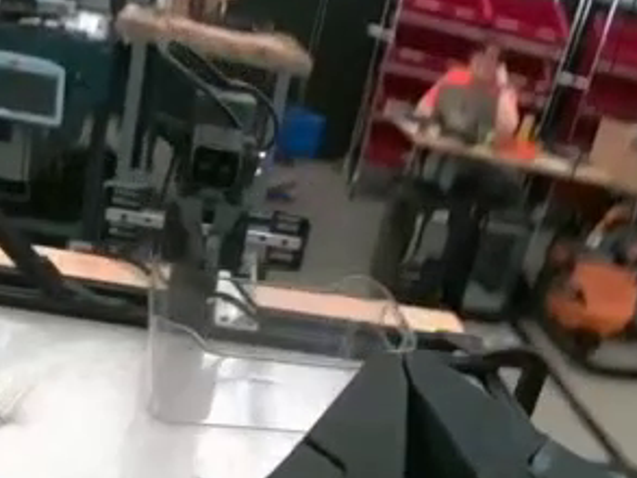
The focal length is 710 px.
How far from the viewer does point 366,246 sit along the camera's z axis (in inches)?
149.79

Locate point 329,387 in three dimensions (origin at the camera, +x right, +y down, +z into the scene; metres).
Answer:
(0.012, 0.163, 0.762)

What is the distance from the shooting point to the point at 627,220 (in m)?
3.350

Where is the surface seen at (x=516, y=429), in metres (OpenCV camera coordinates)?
(0.022, 0.021, 0.076)

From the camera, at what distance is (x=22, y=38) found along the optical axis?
260.8cm

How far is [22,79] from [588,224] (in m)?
2.605

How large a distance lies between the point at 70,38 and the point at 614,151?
8.026 feet

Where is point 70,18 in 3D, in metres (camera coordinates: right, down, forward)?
(-0.932, -0.829, 2.668)

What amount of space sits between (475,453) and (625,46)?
5.295 m

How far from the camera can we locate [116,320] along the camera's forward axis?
2.586ft

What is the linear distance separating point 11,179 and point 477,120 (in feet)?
6.954

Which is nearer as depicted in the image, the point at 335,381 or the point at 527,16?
the point at 335,381

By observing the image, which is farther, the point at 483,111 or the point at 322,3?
the point at 322,3

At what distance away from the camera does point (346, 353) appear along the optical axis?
0.830m

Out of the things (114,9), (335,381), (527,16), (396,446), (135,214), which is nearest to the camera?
(396,446)

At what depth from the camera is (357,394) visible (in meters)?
0.087

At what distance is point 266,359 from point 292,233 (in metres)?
0.212

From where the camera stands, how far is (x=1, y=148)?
2827 millimetres

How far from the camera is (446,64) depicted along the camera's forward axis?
4.653m

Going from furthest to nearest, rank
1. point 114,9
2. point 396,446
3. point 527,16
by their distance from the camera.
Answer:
point 527,16, point 114,9, point 396,446

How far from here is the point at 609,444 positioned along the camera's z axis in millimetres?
2486

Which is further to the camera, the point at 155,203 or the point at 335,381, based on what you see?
the point at 335,381

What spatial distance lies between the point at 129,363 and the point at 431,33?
13.883 ft
